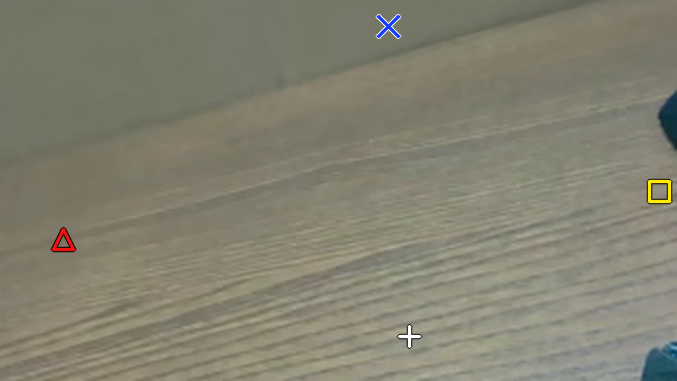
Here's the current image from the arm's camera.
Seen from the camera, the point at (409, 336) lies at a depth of 14 in.
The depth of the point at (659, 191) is 15 in.
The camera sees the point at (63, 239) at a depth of 21 in.
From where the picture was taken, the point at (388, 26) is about 24 in away.
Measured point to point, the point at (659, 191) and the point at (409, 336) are 6 in apart.
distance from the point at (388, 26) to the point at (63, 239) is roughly 12 in
